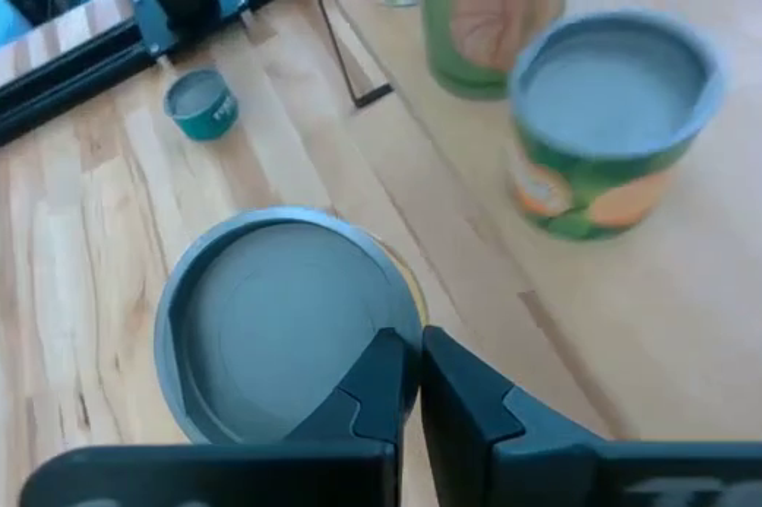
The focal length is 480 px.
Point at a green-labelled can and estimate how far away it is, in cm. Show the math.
Pixel: (616, 78)
Opposite edges: (516, 65), (673, 164)
Apparent span = sqrt((673 - 516)**2 + (164 - 65)**2) = 186 px
Actual span ~ 6.2 cm
Distance = focal length * actual span / apparent span = 480 * 6.2 / 186 = 16.0 cm
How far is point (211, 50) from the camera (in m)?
0.533
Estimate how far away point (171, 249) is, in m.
0.430
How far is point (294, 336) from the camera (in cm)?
11.5
